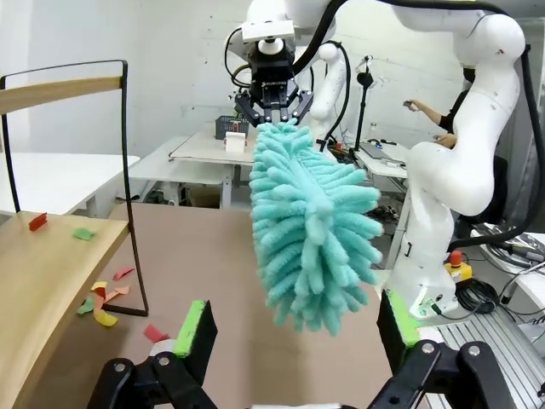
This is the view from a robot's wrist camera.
Q1. Tell me which of point [197, 114] and the green scrap at [82, 233] is more distant from the lens. Tell me briefly.
A1. Point [197, 114].

Q2. Distance of the red scrap at [37, 221] from camera < 80 centimetres? Write 1 for yes and 0 for no.
A2. 1

Q3. Is it more than 500 centimetres from the camera to point [182, 70]? Write 1 for yes and 0 for no.
A3. 0

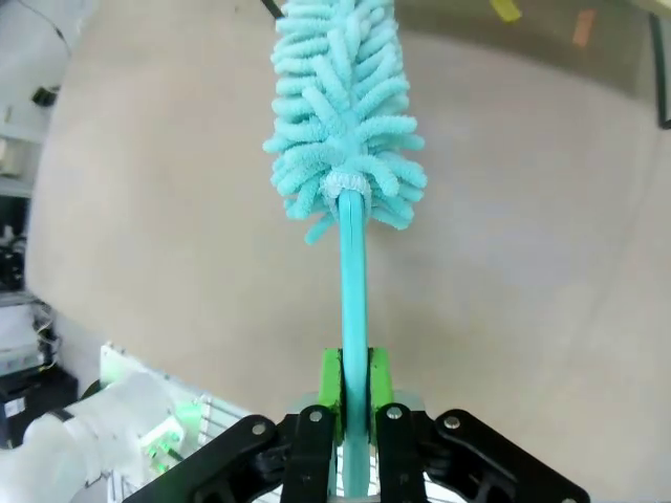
Q4. Tell me which of point [222, 442] and the teal duster at [341, 116] is more distant from the lens. Tell me briefly.
A4. The teal duster at [341, 116].

Q5. Distance of point [30, 308] from camera < 100 centimetres? Write 1 for yes and 0 for no.
A5. 0

Q6. Is it more than 80 centimetres from the camera to point [125, 113]? Write 1 for yes and 0 for no.
A6. 0

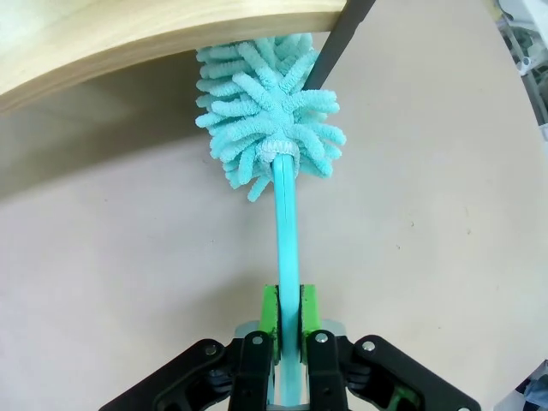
Q7. Tell me which of the black frame post at [338, 44] and point [442, 153] is more distant from the lens. Tell me briefly.
A7. Point [442, 153].

Q8. Distance of the teal duster at [272, 112] from camera < 6 centimetres? Write 1 for yes and 0 for no.
A8. 0

Q9. Is it more than 7 centimetres from the camera to point [288, 298]? Write 1 for yes and 0 for no.
A9. 1

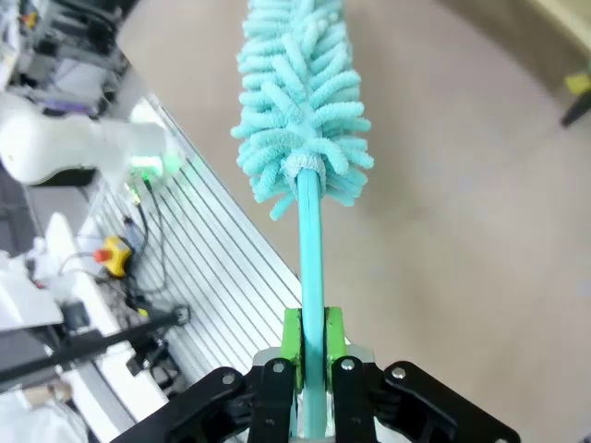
Q10. Tell me which of point [21, 281] and point [269, 226] is more distant from the lens. Tell me briefly.
A10. Point [21, 281].

Q11. Distance of point [448, 326] from camera < 30 centimetres? Write 1 for yes and 0 for no.
A11. 0

Q12. Is it more than 100 centimetres from the camera to point [178, 28]? Write 1 for yes and 0 for no.
A12. 0

